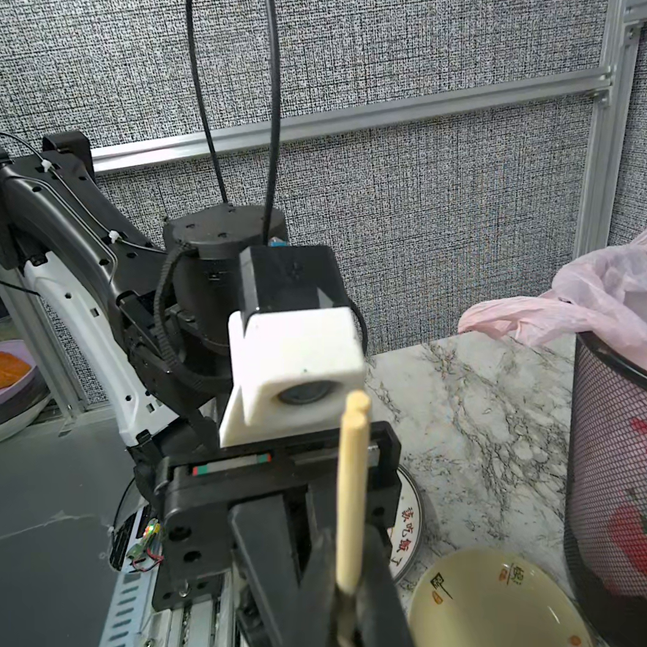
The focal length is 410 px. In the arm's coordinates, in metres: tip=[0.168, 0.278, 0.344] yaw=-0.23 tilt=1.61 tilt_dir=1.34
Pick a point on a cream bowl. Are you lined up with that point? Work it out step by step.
Cream bowl: at (494, 614)
Spot straight below the gripper: below the image
Gap right in the image ≈ 0.098 m
Gap up in the image ≈ 0.181 m
Image right, in the arm's axes = (cos(yaw), sin(yaw)) = (cos(-0.23), sin(-0.23)) = (0.974, -0.228)
Image up, in the arm's axes = (-sin(yaw), cos(yaw)) = (0.228, 0.974)
Move = gap right * image right + gap up * image up = 0.098 * (0.974, -0.228) + 0.181 * (0.228, 0.974) = (0.137, 0.154) m
Target = tip + move = (0.168, 0.278) + (0.137, 0.154) = (0.305, 0.432) m
Length of the move = sqrt(0.137^2 + 0.154^2) = 0.206 m
Lined up (within 0.02 m)? 0.206 >= 0.02, so no
